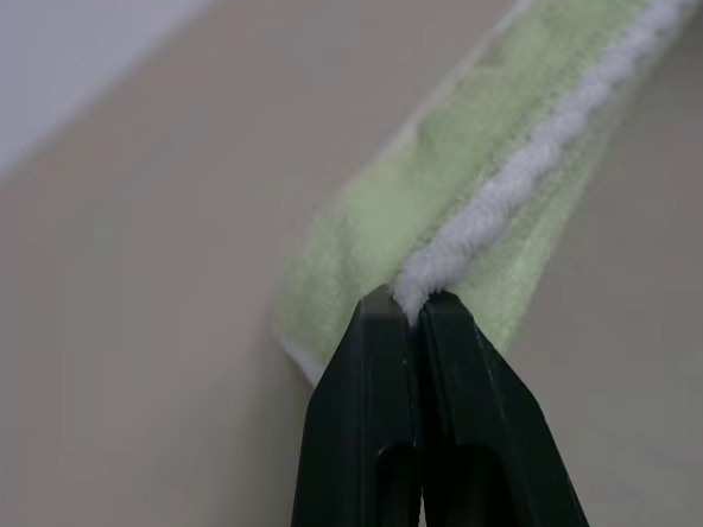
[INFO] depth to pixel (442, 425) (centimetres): 6
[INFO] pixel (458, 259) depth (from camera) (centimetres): 9
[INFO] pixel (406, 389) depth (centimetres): 6
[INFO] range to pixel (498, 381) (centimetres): 7
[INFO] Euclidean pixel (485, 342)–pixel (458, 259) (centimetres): 2
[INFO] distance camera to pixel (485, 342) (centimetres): 7
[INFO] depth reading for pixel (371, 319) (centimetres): 8
